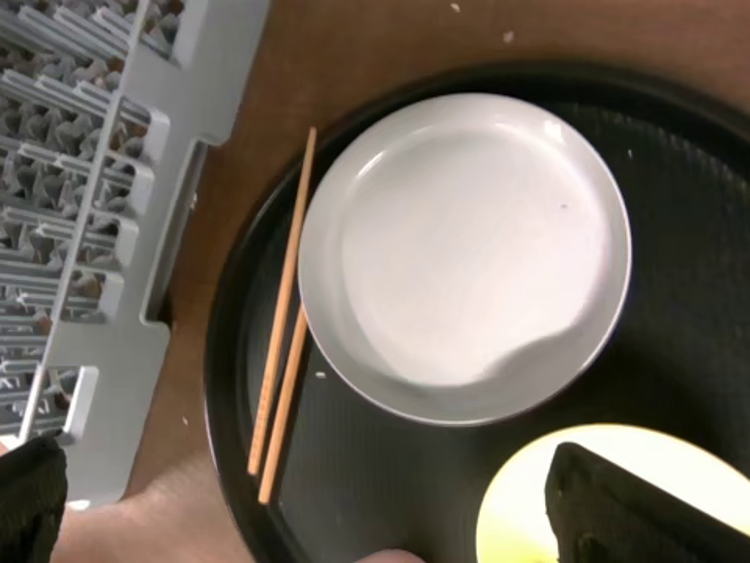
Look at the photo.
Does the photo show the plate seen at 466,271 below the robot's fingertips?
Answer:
No
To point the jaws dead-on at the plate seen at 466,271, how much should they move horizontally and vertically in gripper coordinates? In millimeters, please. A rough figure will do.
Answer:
Right 95 millimeters / down 48 millimeters
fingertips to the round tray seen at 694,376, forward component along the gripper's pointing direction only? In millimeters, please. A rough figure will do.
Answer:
Around 127 millimeters
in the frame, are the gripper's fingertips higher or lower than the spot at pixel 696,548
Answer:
Higher
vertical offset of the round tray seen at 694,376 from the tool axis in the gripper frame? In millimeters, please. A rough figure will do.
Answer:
Down 69 millimeters
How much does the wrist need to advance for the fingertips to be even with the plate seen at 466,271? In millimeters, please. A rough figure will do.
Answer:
Around 203 millimeters
